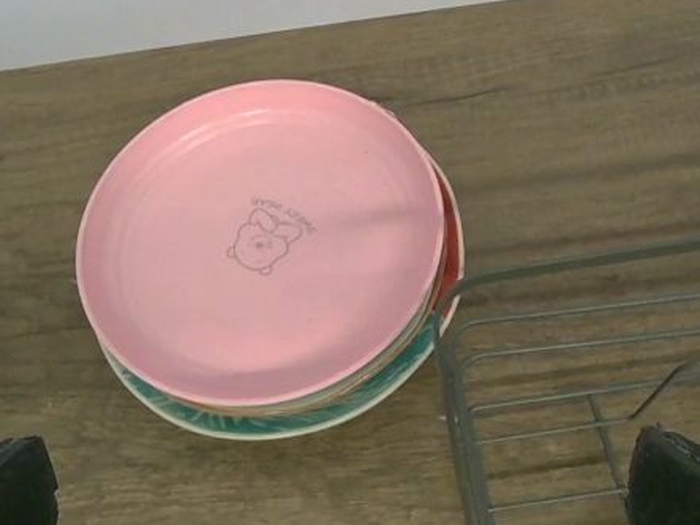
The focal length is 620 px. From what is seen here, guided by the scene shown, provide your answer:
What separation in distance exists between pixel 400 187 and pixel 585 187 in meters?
0.120

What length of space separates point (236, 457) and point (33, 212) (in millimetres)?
223

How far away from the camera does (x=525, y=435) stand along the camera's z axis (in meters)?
0.316

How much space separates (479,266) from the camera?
1.189 feet

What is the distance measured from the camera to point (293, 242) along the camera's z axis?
0.349m

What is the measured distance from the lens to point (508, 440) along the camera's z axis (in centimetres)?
31.6

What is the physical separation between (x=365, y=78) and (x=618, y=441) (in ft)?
0.927

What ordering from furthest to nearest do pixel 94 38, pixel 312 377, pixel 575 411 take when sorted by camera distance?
pixel 94 38 → pixel 575 411 → pixel 312 377

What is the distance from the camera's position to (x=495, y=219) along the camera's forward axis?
376 millimetres

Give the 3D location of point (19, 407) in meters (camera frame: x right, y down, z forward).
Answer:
(-0.189, 0.083, 0.349)

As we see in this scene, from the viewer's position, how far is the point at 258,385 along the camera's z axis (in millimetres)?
303

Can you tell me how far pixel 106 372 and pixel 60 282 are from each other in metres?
0.073

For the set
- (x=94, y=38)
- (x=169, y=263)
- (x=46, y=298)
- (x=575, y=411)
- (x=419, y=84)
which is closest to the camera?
(x=575, y=411)

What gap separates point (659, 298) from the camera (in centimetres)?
34.2

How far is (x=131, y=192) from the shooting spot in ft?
1.182

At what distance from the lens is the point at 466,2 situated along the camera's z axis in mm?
462

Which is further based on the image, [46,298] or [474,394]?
[46,298]

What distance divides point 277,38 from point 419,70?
11.4cm

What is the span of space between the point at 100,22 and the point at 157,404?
29.8 centimetres

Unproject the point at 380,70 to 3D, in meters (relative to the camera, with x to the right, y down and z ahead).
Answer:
(0.021, -0.137, 0.441)

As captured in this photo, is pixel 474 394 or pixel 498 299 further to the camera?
pixel 498 299

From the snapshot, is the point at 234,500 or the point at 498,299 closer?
the point at 234,500

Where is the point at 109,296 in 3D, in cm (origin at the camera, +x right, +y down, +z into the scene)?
(-13.0, 1.8, 33.2)
